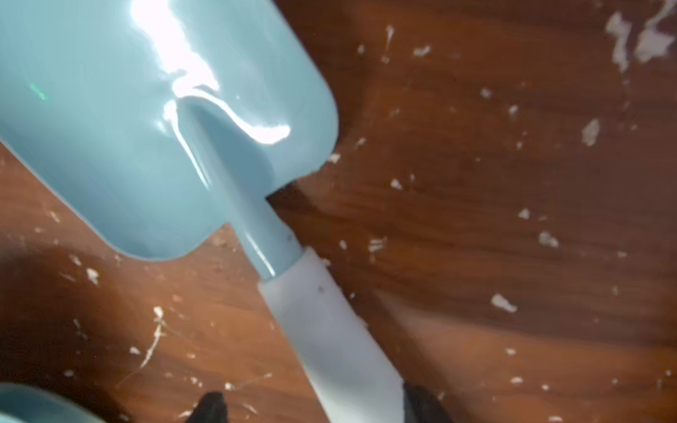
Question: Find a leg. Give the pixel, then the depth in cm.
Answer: I don't see any leg in this image.

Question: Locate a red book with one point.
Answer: I can't find the red book in this picture.

Question: The lone light blue shovel at pixel (124,47) — depth? Give it in cm. Round it.
Answer: 10cm

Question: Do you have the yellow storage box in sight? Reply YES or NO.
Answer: NO

